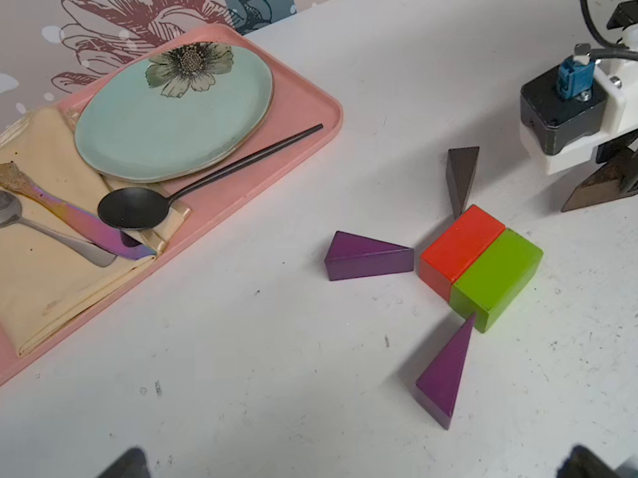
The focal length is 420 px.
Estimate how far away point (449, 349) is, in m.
0.253
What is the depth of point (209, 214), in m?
0.367
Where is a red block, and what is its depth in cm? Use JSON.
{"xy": [474, 232], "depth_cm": 29.8}
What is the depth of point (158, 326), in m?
0.314
